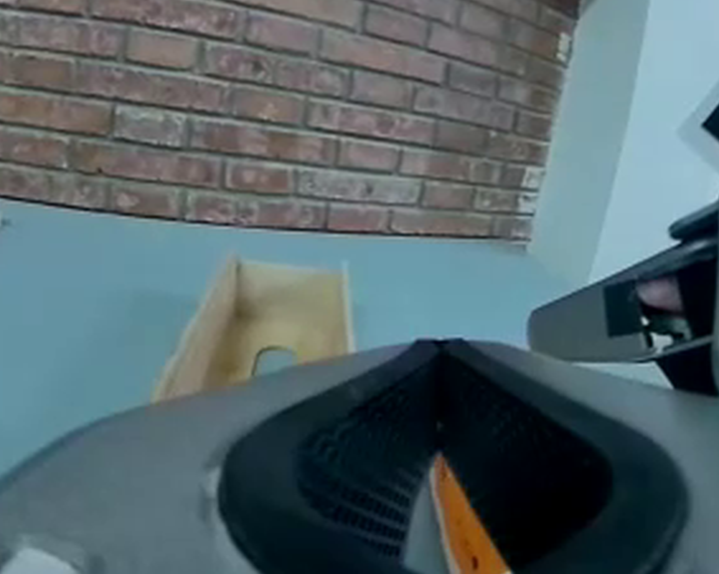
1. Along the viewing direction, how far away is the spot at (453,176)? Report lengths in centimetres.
Roughly 72.0 centimetres from the viewpoint.
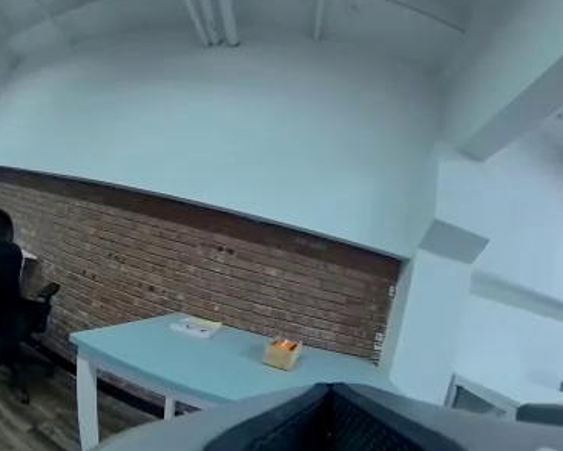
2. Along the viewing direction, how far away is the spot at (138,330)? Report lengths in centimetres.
Roughly 83.9 centimetres from the viewpoint.
